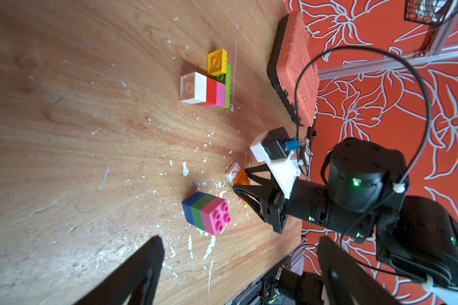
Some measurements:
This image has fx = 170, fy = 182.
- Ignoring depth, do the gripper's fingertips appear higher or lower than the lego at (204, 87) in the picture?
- In the picture, the gripper's fingertips appear lower than the lego at (204, 87).
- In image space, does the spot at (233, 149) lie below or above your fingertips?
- In the image, the spot at (233, 149) is above the fingertips.
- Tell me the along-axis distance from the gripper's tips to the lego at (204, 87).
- Roughly 6.8 in ahead of the tips.
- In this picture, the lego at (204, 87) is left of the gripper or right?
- Left!
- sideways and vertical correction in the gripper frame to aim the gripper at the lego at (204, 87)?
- You'd move 1.8 in to the left and 2.1 in up.
